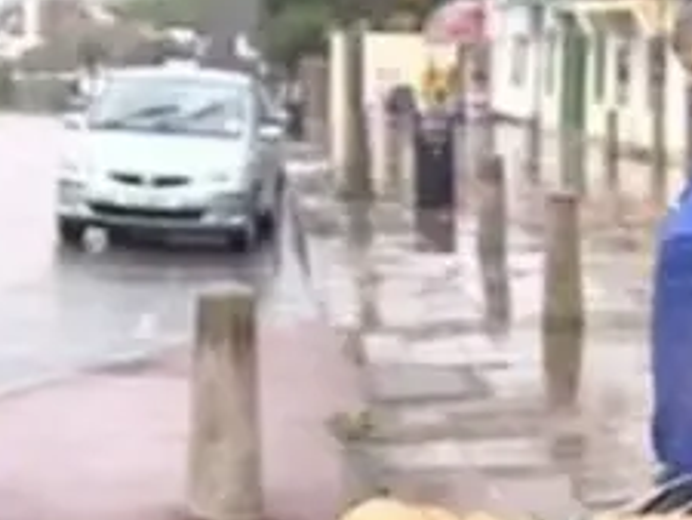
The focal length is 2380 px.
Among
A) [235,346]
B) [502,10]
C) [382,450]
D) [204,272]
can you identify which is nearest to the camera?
[235,346]

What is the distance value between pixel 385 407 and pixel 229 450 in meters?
3.32

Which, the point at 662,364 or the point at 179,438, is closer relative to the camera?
the point at 662,364

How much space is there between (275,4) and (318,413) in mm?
54462

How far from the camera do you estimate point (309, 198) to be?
97.8ft

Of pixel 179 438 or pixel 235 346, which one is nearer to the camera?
pixel 235 346

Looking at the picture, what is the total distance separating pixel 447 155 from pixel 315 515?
1841 centimetres

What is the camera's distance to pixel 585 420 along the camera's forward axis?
38.2 ft

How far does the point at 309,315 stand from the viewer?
55.8 ft

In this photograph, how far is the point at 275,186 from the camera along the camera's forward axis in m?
26.5

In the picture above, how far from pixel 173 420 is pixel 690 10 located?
673 cm

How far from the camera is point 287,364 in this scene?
13750 millimetres

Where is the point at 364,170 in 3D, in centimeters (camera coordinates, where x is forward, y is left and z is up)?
(2941, -23, 110)

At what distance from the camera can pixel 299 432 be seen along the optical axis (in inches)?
438

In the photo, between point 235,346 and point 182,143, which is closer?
point 235,346

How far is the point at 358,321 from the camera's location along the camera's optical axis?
16.2 meters

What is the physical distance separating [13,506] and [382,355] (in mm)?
5314

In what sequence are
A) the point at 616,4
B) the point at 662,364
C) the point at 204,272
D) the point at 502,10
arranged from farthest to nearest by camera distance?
the point at 502,10
the point at 616,4
the point at 204,272
the point at 662,364

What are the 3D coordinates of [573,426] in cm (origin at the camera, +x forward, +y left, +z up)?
(1143, -110, -80)

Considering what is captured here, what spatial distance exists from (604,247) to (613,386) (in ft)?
31.3

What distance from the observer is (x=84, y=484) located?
9756 millimetres

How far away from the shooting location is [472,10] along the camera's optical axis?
53.1m

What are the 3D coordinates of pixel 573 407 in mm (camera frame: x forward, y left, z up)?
(12081, -1160, -753)
